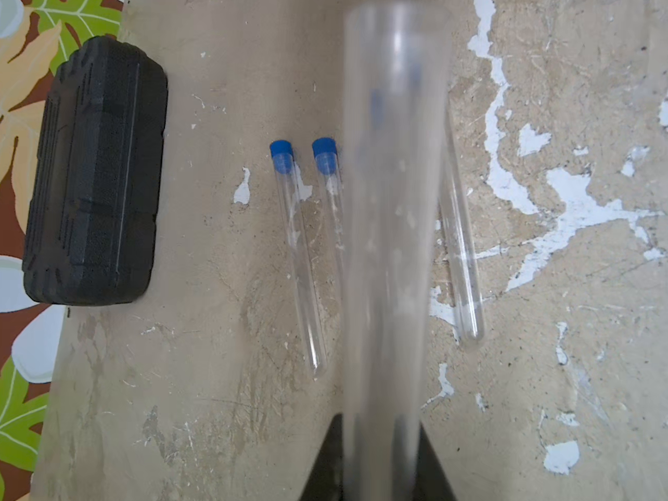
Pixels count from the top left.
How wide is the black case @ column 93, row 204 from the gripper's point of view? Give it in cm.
My estimate is 13.5 centimeters.
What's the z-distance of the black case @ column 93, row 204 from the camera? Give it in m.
Roughly 0.314 meters from the viewpoint.
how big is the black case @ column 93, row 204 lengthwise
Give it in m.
Estimated 0.241 meters.
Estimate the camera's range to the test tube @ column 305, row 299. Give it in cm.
It's about 24.7 centimeters away.
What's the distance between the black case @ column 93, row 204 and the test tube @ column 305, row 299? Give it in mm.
Roughly 225 millimeters.
